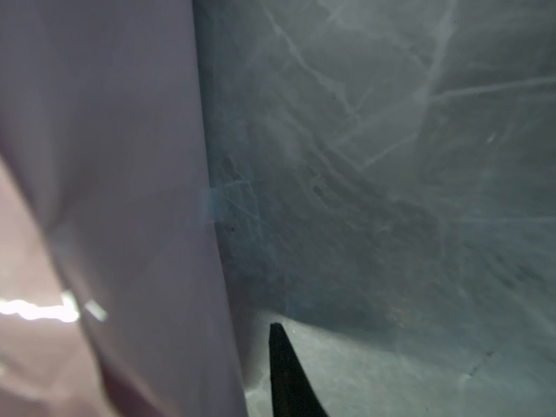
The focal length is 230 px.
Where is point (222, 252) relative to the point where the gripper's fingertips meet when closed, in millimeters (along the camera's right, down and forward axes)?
(-13, -29, 12)

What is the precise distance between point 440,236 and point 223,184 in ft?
0.272

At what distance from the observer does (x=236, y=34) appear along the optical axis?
0.281 feet

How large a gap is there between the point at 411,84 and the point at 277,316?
99 mm

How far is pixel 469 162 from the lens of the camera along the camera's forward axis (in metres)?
0.083

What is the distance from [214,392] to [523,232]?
10.5cm

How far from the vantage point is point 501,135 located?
0.080 m

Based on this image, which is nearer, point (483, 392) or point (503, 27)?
point (503, 27)

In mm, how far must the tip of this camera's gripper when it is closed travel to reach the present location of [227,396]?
27

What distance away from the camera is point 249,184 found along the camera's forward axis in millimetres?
98

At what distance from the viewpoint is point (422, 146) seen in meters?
0.084

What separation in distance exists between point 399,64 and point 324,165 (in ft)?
0.123

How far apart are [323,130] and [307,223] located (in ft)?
0.112

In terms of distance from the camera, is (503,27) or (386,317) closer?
(503,27)

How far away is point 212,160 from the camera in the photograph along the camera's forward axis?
98 millimetres

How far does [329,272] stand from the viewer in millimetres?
100

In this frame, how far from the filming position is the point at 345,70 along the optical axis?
0.083 m

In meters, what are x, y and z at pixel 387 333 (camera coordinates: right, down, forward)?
(0.043, 0.047, 0.102)

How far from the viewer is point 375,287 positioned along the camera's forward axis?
9.8 centimetres

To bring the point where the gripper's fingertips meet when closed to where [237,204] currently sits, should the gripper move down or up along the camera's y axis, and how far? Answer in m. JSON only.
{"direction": "up", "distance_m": 0.050}

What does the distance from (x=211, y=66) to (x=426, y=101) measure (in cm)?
7.7

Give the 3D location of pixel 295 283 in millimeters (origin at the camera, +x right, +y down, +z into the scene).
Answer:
(7, 30, 104)

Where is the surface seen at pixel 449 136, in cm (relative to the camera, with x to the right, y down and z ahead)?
(5.5, -2.2, 8.3)

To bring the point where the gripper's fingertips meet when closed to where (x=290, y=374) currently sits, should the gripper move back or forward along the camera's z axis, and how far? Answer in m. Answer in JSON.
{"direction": "back", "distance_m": 0.026}
